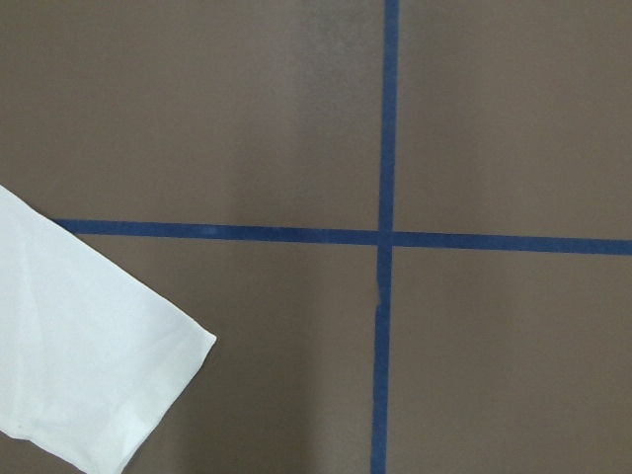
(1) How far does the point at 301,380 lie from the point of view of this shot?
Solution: 30.4 cm
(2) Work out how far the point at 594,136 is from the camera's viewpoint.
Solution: 30.4 cm
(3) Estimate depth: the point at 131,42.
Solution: 32.5 cm
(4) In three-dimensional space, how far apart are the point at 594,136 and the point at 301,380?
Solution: 25.4 cm
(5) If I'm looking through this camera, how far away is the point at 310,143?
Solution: 31.3 cm
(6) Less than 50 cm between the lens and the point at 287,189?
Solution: yep
